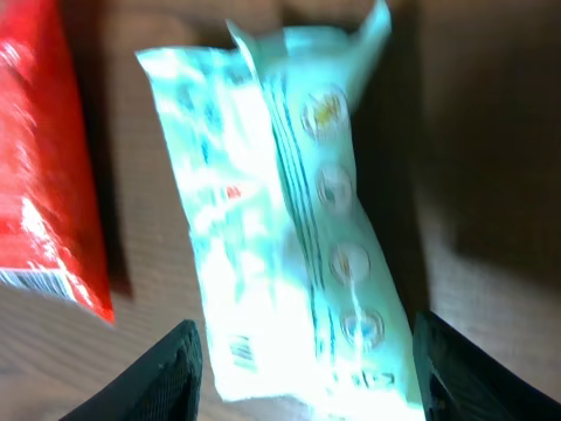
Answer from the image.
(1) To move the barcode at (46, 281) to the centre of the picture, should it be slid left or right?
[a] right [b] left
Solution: a
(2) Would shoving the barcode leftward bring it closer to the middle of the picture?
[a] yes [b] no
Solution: b
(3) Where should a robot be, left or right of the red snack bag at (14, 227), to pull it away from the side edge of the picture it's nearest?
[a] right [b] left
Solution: a
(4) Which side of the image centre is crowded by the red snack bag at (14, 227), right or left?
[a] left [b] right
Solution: a
